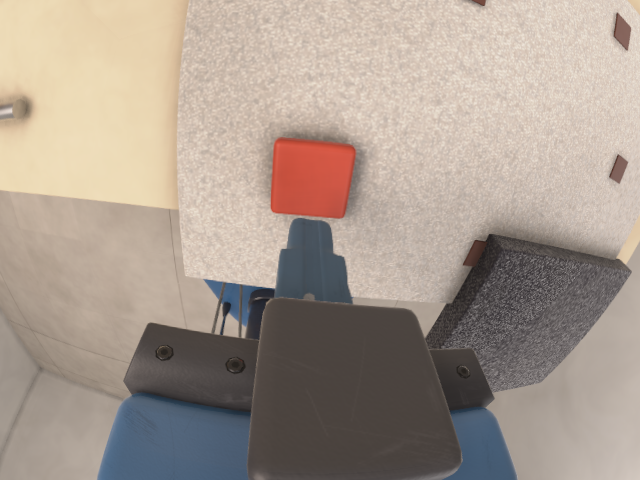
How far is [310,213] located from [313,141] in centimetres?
4.5

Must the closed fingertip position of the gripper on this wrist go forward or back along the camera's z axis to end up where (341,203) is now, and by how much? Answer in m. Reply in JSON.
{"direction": "forward", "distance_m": 0.023}

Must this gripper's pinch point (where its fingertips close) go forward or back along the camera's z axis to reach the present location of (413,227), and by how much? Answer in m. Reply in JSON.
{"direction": "forward", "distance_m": 0.052}

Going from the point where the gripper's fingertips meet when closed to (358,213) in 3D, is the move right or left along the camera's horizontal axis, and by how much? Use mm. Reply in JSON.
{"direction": "right", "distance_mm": 33}

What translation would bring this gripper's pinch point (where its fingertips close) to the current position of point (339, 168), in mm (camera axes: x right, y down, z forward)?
(18, -42, 10)

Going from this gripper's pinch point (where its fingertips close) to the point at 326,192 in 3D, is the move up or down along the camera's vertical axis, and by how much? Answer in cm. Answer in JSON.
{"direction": "up", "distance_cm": 2.9}

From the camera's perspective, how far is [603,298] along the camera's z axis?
0.26 m

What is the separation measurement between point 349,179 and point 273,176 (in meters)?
0.04

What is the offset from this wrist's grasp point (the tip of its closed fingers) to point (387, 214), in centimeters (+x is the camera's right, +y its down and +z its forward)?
(5.4, -1.9, 4.5)

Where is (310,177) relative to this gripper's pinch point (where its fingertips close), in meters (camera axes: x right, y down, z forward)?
(0.001, -0.037, 0.013)

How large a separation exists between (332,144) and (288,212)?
50 millimetres

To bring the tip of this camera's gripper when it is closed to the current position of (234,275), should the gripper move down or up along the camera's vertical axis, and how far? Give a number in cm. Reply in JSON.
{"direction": "down", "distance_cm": 2.7}

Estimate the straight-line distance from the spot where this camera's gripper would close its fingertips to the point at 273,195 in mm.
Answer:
40

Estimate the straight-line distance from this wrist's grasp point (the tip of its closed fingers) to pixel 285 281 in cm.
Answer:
5.4

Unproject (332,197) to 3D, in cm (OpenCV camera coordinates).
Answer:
(0.8, -2.6, 17.8)

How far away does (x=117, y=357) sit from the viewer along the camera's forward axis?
156.5 centimetres

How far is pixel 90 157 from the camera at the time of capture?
184 mm

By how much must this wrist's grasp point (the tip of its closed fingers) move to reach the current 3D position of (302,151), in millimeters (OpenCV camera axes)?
(-3, -51, 4)

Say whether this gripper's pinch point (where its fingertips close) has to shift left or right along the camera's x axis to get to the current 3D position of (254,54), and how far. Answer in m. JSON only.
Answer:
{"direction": "left", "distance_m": 0.030}

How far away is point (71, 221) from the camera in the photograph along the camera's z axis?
1.01 meters
